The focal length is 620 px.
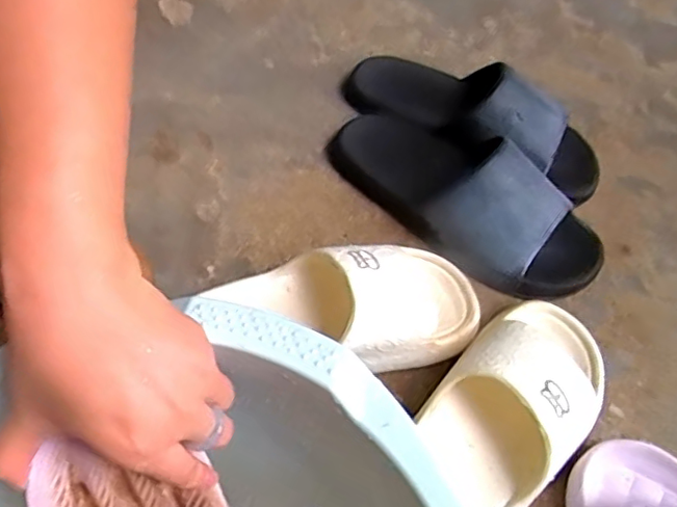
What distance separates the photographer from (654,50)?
787mm

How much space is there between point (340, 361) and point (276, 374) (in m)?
0.04

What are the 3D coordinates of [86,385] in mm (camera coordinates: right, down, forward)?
(-111, 59, 275)

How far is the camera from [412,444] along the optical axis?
12.74 inches

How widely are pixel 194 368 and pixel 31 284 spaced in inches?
3.22

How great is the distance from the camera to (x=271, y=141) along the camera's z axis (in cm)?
61.5

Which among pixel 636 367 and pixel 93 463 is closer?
pixel 93 463

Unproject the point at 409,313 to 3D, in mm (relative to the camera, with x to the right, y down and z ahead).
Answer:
(54, 46, 478)

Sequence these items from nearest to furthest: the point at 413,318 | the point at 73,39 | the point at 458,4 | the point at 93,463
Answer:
the point at 73,39
the point at 93,463
the point at 413,318
the point at 458,4

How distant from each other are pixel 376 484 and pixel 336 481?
0.03 meters

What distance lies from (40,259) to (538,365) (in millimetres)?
327

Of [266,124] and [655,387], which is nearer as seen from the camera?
[655,387]

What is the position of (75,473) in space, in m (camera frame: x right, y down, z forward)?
(-0.141, 0.118, 0.334)

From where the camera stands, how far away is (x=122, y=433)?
0.28m

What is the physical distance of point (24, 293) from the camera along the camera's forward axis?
26.6 centimetres

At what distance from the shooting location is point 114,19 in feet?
0.94

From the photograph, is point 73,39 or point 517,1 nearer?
point 73,39

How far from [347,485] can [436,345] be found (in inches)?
5.48

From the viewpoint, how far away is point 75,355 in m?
0.27

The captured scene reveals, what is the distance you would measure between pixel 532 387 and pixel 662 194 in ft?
1.00

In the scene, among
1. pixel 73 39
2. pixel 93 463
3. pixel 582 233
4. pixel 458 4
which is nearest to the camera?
pixel 73 39

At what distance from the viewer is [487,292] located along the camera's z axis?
1.796 feet

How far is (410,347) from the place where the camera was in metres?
0.47
